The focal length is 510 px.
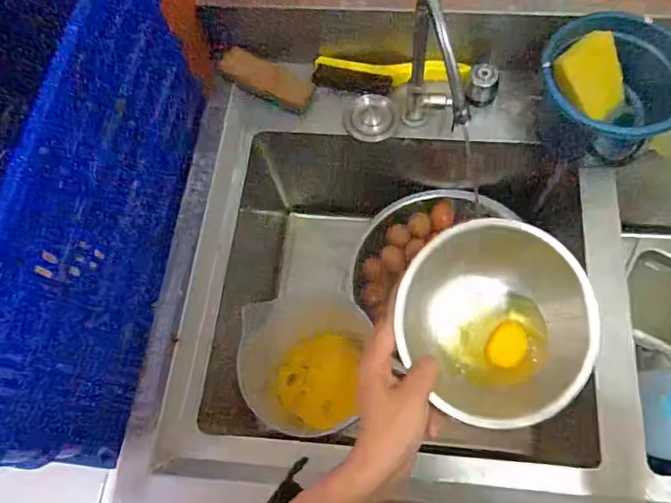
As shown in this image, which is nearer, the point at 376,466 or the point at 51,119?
the point at 376,466

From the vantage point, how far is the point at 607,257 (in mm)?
675

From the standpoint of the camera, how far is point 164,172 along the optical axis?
70.5 centimetres

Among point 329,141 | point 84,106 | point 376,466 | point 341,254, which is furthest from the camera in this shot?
point 341,254

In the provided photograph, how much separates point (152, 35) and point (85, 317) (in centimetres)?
36.0

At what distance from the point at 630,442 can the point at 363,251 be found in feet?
1.630

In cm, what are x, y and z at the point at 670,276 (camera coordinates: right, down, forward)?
(62.3, 4.7, 91.3)

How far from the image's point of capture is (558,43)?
65.4 cm

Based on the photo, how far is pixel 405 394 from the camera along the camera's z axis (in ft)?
1.321

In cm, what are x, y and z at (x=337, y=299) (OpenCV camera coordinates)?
(0.4, 9.9, 104.3)

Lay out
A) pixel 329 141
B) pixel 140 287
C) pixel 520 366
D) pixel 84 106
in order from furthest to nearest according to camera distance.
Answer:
1. pixel 329 141
2. pixel 140 287
3. pixel 84 106
4. pixel 520 366

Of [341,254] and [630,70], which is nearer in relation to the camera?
[630,70]

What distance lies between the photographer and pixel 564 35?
2.154ft

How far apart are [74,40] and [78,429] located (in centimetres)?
42.1

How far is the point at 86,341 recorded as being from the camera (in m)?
0.583

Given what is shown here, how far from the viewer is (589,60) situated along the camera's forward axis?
0.673 meters

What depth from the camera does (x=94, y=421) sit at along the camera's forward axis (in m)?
0.612

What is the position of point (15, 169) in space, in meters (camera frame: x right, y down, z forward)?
(-0.280, -0.072, 0.457)

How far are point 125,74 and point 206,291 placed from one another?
293 millimetres

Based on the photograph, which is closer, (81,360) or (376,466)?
(376,466)

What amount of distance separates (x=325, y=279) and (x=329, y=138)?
0.305 meters

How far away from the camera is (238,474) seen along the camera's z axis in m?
0.696

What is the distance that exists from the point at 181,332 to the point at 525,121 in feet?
1.979
